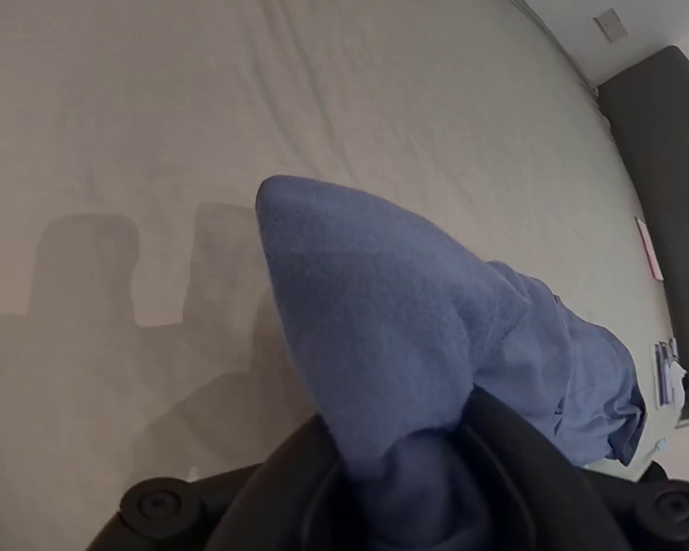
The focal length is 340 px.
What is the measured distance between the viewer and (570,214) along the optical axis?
0.405 metres

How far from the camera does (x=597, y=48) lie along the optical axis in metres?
0.949

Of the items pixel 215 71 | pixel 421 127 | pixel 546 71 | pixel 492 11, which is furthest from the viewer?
pixel 546 71

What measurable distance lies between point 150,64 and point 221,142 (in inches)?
2.59

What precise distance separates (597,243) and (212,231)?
1.825ft

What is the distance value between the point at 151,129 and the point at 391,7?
0.991 feet

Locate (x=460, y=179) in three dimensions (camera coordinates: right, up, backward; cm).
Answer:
(9.8, 8.2, -26.9)

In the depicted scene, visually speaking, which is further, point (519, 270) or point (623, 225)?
point (623, 225)

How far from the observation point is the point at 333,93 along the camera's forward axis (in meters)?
0.213

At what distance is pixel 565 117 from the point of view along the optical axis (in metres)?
0.564

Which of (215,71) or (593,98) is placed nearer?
(215,71)

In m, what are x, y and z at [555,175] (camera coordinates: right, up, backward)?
(0.305, 0.142, -0.412)

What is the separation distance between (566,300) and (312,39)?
36.7cm

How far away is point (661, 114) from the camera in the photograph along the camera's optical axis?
2.688 feet

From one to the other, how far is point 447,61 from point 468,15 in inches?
8.80

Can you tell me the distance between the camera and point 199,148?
157 millimetres

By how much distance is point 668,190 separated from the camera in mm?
800

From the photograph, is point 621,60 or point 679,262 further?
point 621,60

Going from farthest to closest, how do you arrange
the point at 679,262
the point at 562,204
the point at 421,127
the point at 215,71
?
the point at 679,262, the point at 562,204, the point at 421,127, the point at 215,71

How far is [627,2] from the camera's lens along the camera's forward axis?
68.9 cm

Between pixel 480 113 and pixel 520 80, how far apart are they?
248 millimetres

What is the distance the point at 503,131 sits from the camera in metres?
0.348

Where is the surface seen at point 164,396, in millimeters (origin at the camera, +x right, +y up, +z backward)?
(-75, -51, -126)
